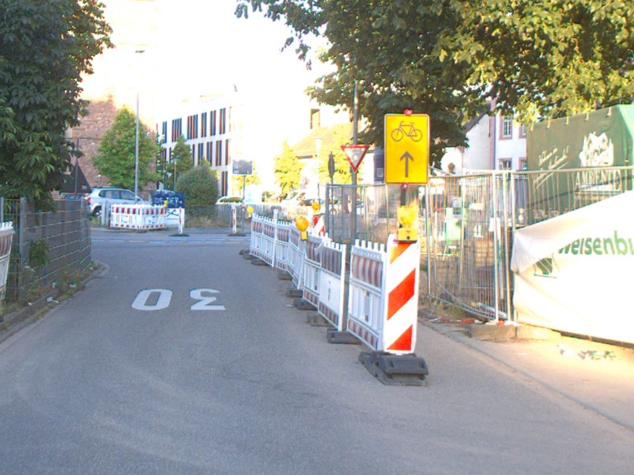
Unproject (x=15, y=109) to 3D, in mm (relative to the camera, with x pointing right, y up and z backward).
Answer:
(-4412, 1796, -15503)

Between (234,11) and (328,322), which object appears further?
(234,11)

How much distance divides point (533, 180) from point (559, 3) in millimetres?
2375

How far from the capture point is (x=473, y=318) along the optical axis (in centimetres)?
1535

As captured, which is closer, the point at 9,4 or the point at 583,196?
the point at 583,196

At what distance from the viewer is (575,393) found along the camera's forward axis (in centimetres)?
962

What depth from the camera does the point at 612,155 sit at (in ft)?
42.1

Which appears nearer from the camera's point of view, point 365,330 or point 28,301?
point 365,330

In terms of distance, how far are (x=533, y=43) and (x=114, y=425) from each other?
10.4 meters

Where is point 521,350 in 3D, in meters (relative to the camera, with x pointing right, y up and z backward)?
(2.24, -1.19, -12.28)

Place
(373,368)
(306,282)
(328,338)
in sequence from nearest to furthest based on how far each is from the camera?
(373,368)
(328,338)
(306,282)

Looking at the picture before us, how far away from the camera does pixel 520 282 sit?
13747 mm

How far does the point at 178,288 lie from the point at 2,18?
5.91 metres

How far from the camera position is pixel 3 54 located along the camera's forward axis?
16.6m

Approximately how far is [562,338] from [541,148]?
10.3ft

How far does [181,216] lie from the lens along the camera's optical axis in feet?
155

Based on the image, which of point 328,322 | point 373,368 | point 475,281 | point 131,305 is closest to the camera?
point 373,368

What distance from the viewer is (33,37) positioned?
16838mm

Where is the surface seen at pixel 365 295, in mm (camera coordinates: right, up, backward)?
(536, -617, -12286)

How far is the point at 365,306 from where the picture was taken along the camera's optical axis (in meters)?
12.3

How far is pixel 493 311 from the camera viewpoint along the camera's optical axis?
49.2 feet

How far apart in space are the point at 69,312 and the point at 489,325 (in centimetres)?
583

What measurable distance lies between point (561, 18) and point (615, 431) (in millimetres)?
8055
